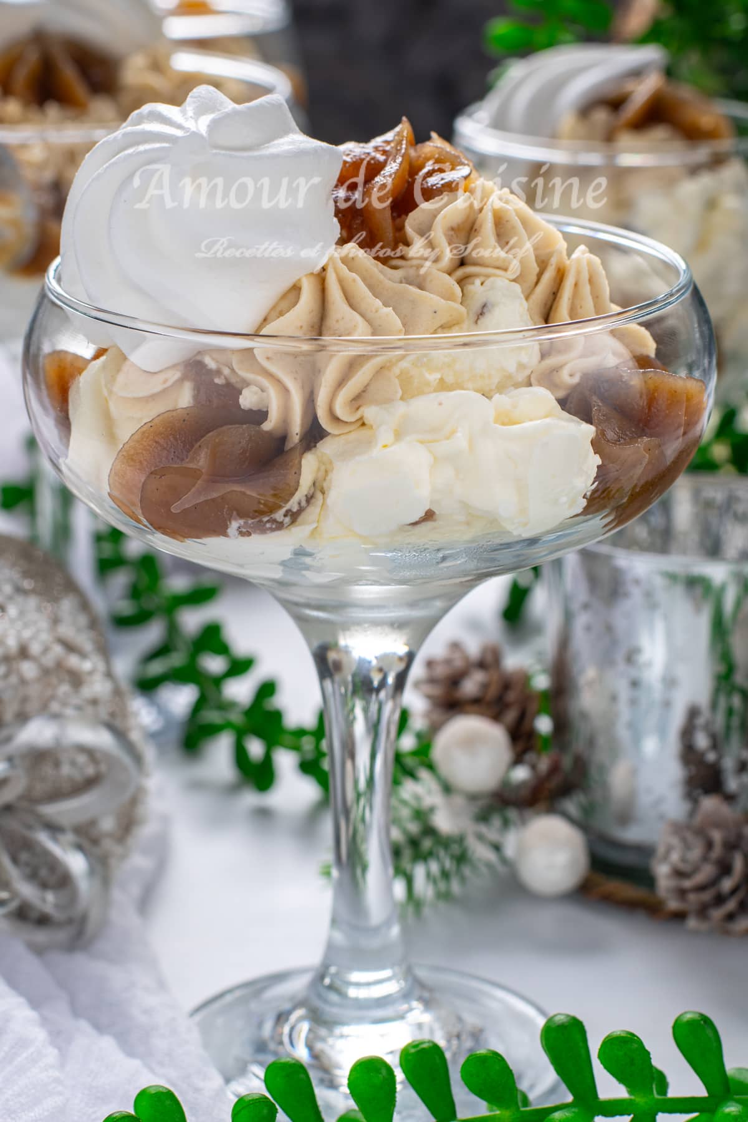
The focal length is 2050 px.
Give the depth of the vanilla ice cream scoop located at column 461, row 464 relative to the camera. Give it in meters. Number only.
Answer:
0.282
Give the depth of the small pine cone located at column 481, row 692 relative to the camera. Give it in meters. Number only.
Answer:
0.426
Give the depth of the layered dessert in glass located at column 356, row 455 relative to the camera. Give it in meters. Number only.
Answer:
0.282
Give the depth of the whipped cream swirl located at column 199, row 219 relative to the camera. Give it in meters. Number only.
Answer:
0.290
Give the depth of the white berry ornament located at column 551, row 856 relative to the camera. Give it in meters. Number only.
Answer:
0.388
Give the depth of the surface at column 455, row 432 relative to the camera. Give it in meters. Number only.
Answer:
0.282
